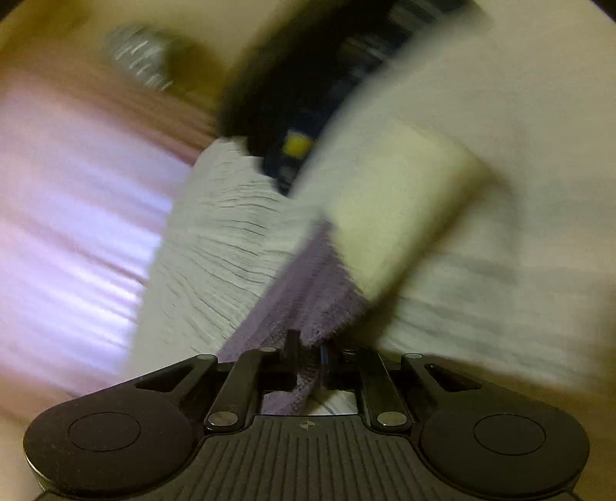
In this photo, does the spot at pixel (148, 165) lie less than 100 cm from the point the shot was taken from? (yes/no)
no
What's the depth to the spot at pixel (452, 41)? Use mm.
175 mm
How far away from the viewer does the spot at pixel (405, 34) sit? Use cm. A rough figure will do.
20 cm
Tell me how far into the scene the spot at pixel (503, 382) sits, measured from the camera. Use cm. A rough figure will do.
9 cm
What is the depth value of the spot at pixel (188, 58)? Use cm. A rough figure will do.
136 cm
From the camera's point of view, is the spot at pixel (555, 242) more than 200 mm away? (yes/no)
no
